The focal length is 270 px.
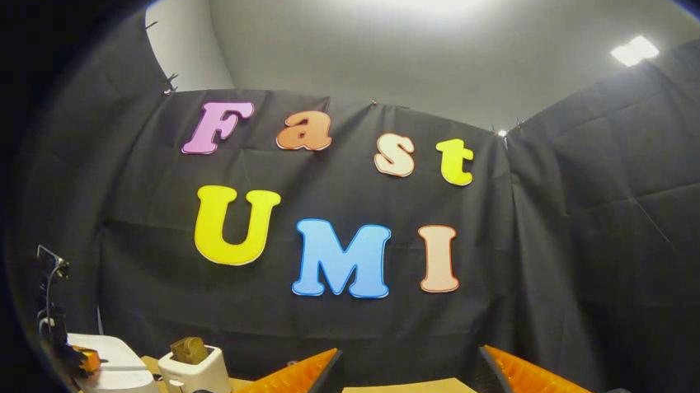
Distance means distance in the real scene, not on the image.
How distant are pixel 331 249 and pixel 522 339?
79.4 centimetres

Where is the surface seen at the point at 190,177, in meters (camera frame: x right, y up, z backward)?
(-0.640, 0.115, -0.915)

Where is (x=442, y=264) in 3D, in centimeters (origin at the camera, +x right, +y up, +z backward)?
(34.2, -28.4, -92.0)

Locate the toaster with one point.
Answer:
(193, 372)

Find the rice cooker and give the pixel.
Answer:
(116, 384)

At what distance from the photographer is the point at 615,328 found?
39.8 cm

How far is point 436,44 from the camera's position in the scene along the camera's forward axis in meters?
1.661

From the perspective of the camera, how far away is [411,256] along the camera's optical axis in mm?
924

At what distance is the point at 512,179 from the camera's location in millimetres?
1130

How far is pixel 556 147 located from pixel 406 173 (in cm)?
72.7

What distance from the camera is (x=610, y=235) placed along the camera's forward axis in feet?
1.824

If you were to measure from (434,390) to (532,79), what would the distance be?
240.1 cm

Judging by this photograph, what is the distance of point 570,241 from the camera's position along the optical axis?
0.717m

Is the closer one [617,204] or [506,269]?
[617,204]

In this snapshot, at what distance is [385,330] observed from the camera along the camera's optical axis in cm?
79.1

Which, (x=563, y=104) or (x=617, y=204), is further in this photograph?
(x=563, y=104)

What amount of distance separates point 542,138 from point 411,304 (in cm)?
109.1

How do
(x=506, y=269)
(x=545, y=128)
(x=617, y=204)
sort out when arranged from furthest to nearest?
(x=545, y=128)
(x=506, y=269)
(x=617, y=204)

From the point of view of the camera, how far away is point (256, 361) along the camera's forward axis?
70.1cm
